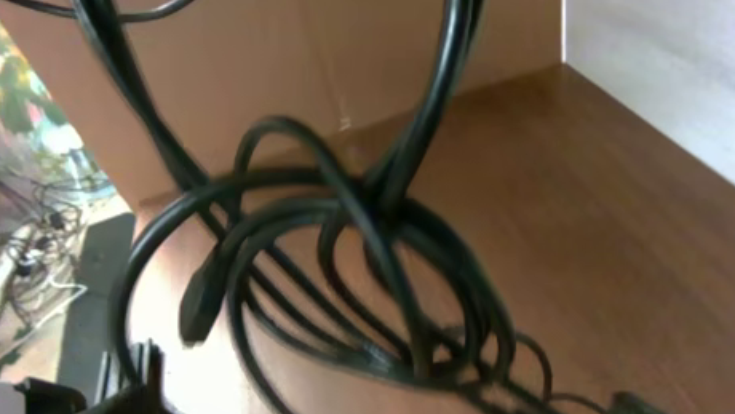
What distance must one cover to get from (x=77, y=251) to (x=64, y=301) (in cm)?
28.1

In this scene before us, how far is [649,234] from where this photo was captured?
0.61 metres

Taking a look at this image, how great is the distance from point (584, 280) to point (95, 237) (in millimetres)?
2234

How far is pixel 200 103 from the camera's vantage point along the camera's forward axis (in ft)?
2.77

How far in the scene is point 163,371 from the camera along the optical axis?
0.61 meters

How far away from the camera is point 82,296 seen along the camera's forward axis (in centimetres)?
200.1

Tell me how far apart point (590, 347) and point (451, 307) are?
15.4 cm

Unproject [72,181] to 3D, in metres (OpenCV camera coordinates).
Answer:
(-1.408, -0.121, 2.521)

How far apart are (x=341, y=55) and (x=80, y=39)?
379 millimetres

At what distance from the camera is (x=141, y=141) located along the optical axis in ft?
2.83

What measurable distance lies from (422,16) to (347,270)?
1.463ft

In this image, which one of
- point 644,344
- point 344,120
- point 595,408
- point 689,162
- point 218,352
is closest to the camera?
point 595,408

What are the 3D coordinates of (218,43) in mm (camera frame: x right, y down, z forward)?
(-224, -245, 799)

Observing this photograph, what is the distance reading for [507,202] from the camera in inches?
27.83

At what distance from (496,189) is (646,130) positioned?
247 millimetres

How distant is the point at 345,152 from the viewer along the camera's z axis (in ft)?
2.91

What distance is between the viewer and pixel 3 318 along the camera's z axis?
6.701 ft

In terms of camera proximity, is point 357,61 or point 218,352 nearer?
point 218,352

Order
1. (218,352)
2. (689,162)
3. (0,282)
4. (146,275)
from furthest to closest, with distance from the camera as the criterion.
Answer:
1. (0,282)
2. (146,275)
3. (689,162)
4. (218,352)

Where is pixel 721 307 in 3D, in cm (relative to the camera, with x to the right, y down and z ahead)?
(36.3, 10.3, 51.2)

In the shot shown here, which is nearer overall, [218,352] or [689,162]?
[218,352]

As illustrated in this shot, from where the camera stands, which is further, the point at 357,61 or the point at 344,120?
the point at 344,120

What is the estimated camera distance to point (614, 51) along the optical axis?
0.80 metres
